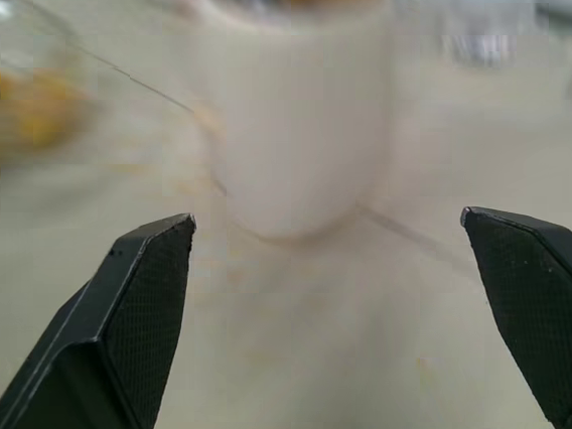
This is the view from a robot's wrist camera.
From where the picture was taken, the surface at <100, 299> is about 6 cm away.
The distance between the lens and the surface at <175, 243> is 9 cm.
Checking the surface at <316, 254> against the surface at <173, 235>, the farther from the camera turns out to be the surface at <316, 254>.
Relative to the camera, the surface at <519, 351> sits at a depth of 8 cm.
